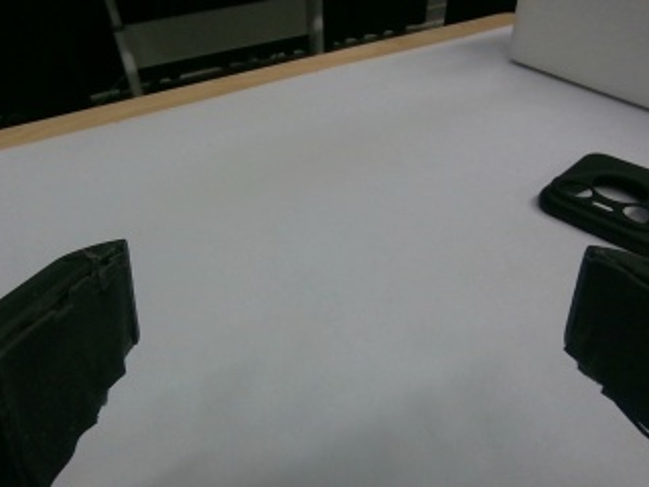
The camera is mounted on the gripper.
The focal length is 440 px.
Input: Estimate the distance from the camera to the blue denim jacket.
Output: I'd need a view that shows the blue denim jacket, and this one doesn't.
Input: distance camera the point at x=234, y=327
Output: The camera is separated from the point at x=234, y=327 by 20.2 centimeters.
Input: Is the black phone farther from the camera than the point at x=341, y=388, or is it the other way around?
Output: Seen from the camera, of the black phone and the point at x=341, y=388 the further one is the black phone.
